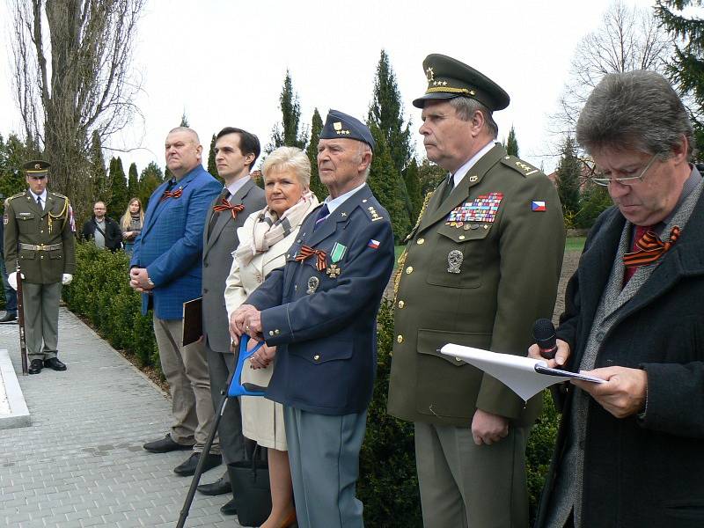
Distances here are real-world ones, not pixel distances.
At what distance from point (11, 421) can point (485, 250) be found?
511cm

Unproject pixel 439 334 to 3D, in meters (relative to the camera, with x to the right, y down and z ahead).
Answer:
(0.31, 0.25, 2.60)

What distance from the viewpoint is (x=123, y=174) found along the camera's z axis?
3634cm

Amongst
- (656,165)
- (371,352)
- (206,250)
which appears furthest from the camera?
(206,250)

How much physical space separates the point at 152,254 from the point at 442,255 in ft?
10.1

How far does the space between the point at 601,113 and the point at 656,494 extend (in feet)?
3.16

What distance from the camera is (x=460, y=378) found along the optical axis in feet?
8.48

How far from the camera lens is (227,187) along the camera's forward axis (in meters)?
4.75

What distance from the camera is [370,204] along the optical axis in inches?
129

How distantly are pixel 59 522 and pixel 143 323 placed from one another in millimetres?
4139

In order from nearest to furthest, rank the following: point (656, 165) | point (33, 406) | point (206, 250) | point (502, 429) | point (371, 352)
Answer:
point (656, 165) → point (502, 429) → point (371, 352) → point (206, 250) → point (33, 406)

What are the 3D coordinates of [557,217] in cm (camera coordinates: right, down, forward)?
(70, -16, 251)

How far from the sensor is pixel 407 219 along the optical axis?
32.9 meters

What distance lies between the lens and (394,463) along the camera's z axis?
371cm

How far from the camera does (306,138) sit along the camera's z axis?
124 feet

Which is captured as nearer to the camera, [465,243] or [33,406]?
[465,243]

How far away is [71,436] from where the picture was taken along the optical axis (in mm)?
5953

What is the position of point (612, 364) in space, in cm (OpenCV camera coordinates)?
(67, 26, 189)

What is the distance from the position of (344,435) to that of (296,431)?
23cm

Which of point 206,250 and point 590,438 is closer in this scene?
point 590,438

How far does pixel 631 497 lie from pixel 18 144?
1922 cm

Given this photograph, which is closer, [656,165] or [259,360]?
[656,165]

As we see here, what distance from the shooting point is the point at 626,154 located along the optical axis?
1.84 meters
